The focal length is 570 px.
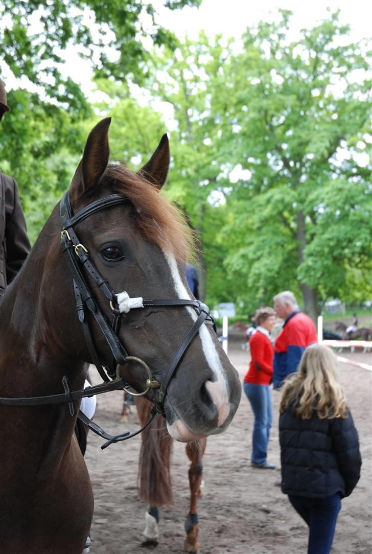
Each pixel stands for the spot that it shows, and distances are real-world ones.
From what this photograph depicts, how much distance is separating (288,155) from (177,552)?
26.5 metres

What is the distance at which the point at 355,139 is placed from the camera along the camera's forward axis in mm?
28297

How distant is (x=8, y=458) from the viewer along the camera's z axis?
7.55 ft

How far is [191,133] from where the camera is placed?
32.7 metres

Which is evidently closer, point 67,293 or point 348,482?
point 67,293

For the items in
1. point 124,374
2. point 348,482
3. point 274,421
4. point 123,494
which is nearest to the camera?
point 124,374

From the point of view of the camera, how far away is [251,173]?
101 feet

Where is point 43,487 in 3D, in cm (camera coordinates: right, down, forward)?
(-57, 85, 231)

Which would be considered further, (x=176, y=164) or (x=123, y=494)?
(x=176, y=164)

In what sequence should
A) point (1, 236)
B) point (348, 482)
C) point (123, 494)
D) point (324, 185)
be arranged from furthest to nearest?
point (324, 185) > point (123, 494) > point (348, 482) > point (1, 236)

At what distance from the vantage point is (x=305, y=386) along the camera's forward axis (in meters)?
4.53

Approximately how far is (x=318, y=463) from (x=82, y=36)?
902cm

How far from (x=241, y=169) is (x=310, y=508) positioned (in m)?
27.4

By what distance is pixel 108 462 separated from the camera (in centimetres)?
834

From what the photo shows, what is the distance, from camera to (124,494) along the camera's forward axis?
670 centimetres

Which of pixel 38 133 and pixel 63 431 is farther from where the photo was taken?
pixel 38 133

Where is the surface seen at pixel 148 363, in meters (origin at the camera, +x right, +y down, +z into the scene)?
(-0.13, 0.29, 1.96)

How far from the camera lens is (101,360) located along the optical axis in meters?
2.11

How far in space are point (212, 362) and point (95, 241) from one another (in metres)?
0.66

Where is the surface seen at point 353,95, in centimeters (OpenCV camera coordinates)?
(844, -911, 2878)

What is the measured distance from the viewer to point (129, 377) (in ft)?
6.61

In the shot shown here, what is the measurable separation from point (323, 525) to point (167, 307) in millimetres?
3116

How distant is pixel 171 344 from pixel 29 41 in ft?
31.8
